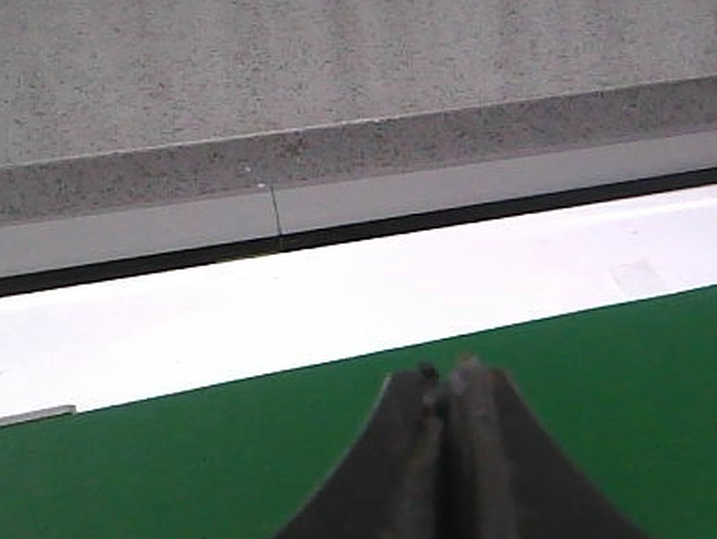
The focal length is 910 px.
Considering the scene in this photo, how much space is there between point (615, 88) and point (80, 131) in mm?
350

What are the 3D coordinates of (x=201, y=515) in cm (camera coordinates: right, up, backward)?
(-6.3, -9.9, -38.5)

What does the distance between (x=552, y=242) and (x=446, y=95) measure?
125 mm

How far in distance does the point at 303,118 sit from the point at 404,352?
0.684 feet

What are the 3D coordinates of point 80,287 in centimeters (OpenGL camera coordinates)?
(-18.4, -1.1, -63.5)

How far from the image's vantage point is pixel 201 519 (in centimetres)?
38.5

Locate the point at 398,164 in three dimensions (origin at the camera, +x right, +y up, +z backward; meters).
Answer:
(0.027, 0.070, -0.605)

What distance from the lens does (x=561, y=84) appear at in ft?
1.958

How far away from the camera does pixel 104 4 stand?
2.600ft

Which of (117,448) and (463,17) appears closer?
(117,448)

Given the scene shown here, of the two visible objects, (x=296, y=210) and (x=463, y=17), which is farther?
(x=463, y=17)

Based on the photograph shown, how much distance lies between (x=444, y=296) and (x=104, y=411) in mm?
231

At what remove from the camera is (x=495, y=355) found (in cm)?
43.7

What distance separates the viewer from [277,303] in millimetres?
598

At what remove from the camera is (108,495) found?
0.400 metres

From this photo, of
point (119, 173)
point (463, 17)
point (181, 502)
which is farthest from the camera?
point (463, 17)

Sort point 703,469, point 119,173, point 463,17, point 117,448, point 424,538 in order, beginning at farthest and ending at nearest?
point 463,17 → point 119,173 → point 117,448 → point 703,469 → point 424,538

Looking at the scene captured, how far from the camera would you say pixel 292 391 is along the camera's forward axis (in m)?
0.436

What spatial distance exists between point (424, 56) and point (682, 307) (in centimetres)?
29.2

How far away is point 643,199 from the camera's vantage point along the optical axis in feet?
2.126

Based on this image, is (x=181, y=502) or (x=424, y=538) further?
(x=181, y=502)

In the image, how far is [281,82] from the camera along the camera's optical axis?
63.9cm

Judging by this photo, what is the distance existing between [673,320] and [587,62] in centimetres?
24.9
